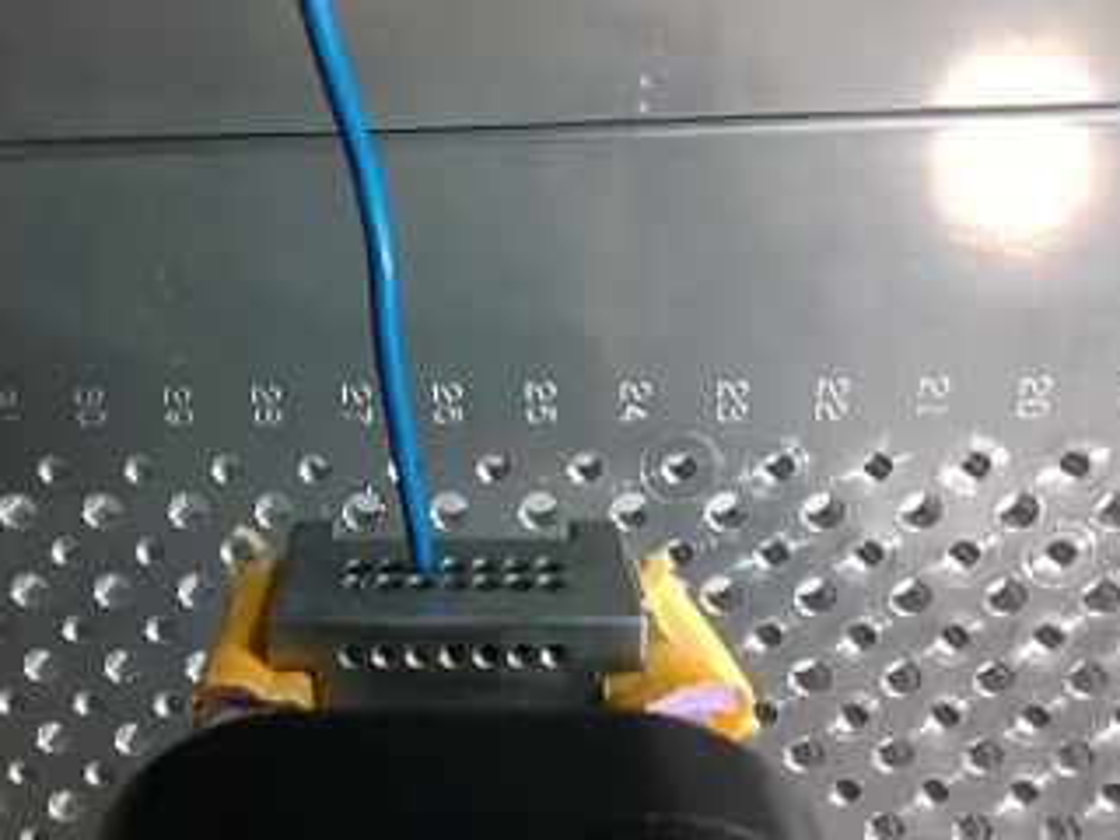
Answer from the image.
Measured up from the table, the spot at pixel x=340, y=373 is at 0.0 cm.
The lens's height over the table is 21.8 cm.
